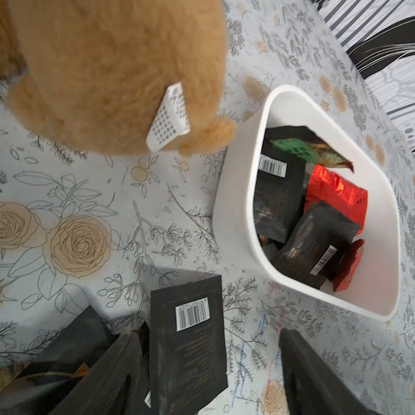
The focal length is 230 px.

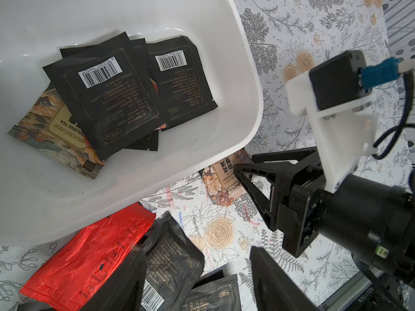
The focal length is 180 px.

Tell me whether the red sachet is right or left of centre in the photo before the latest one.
right

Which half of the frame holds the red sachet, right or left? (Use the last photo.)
left

